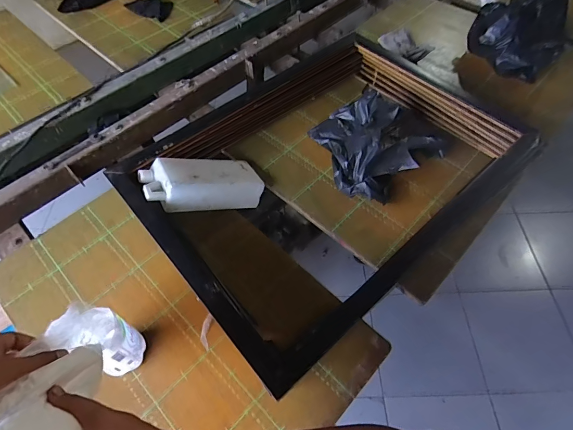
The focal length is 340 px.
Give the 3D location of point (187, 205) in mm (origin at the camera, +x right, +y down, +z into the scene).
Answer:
(-174, -17, 604)

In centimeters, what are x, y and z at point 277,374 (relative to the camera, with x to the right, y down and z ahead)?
(-1.1, 19.3, 41.8)

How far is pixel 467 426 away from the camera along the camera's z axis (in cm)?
127.6

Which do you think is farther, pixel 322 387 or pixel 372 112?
pixel 372 112

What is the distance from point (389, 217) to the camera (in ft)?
2.135

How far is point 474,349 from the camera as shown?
4.811ft

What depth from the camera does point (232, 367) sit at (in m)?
0.515

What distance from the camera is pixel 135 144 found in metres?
0.776

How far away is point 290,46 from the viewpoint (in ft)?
3.219

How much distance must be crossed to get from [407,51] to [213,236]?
0.702 meters

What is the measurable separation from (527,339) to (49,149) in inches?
69.09

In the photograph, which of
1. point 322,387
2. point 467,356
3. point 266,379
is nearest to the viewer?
point 266,379

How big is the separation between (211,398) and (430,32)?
1077 millimetres

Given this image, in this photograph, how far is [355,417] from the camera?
125.7cm

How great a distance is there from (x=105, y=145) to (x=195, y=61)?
35.7 cm

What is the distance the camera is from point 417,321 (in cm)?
159.9

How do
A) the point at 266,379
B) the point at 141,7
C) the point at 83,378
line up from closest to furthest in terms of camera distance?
1. the point at 83,378
2. the point at 266,379
3. the point at 141,7

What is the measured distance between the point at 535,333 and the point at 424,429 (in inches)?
23.50

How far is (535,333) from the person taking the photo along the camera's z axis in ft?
4.545

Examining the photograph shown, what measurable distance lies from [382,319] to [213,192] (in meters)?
1.344

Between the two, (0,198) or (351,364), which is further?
(0,198)

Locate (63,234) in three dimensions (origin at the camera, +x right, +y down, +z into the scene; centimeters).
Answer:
(-42.0, 3.7, 64.8)

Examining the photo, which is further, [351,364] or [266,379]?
[351,364]
